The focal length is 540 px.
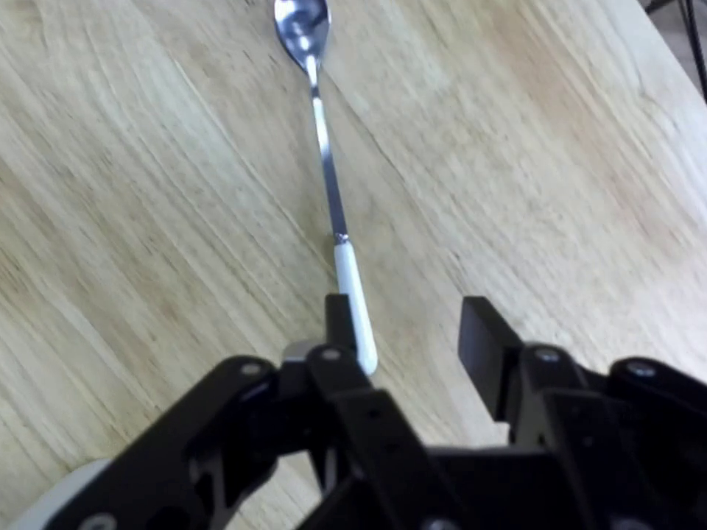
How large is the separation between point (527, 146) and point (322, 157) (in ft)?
0.316

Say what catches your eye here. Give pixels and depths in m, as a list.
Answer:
- spoon (328,162): 0.245 m

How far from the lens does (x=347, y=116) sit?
0.247 meters

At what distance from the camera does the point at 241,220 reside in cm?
24.2

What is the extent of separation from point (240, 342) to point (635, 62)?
0.226 metres

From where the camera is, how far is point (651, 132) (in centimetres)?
26.8

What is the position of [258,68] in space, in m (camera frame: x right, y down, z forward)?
(-0.043, -0.088, 0.241)

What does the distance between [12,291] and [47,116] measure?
0.260 ft

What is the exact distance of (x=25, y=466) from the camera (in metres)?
0.233

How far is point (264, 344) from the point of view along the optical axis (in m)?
0.246

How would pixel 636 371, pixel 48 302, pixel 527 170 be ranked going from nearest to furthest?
pixel 636 371 < pixel 48 302 < pixel 527 170

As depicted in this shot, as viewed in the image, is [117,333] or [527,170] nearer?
[117,333]

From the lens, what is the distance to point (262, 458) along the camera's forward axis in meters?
0.118

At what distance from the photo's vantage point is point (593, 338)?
268mm

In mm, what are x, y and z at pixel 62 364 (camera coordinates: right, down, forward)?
(-131, 45, 233)

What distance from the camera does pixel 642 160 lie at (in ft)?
0.880

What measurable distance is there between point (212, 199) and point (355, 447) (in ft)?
0.575

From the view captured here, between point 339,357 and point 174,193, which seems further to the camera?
point 174,193
